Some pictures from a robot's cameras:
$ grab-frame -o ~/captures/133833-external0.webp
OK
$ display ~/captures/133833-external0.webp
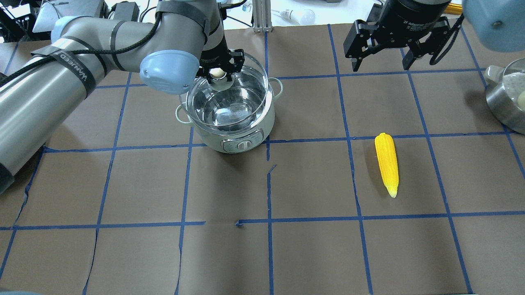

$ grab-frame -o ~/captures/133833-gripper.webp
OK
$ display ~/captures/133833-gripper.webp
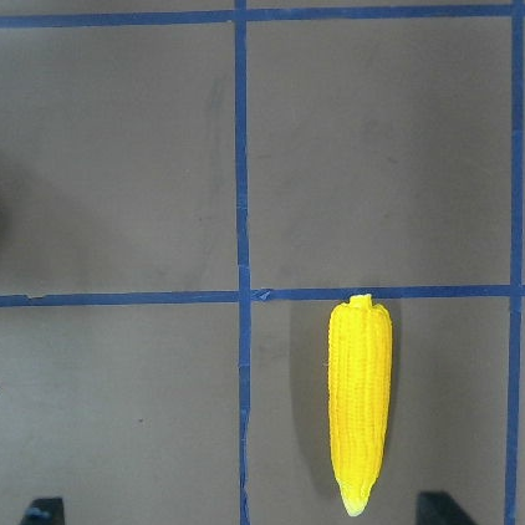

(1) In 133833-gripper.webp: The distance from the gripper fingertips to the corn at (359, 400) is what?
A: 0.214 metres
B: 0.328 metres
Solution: B
